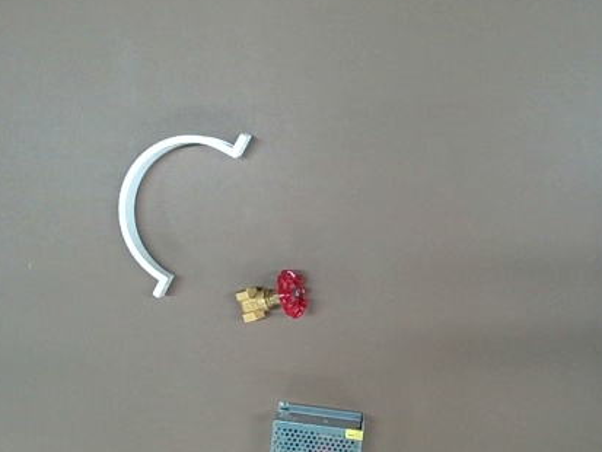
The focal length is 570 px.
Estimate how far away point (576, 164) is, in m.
0.597
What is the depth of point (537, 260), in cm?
61.5
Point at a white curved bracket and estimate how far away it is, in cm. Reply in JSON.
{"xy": [231, 149], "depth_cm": 58.1}
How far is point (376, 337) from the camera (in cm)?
63.6
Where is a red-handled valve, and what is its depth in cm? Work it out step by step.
Position in the image: (257, 299)
Endpoints: (236, 298), (305, 292)
Size in the image = √((305 − 236)² + (298 − 292)²) = 69 px
Real size ≈ 7.5 cm
Distance = focal length × real size / size in the image = 570 × 7.5 / 69 = 62.0 cm
